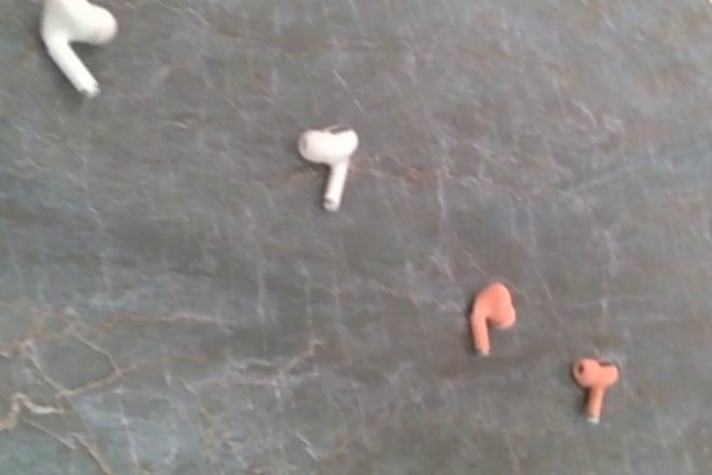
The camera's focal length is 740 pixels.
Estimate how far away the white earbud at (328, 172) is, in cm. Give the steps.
Actual span ~ 3.2 cm
Opposite edges: (328, 128), (328, 210)
Apparent span = 210 - 128 = 82 px
Depth = focal length * actual span / apparent span = 740 * 3.2 / 82 = 28.9 cm
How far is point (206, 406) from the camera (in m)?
0.236
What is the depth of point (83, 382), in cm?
21.3
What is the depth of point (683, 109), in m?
0.548
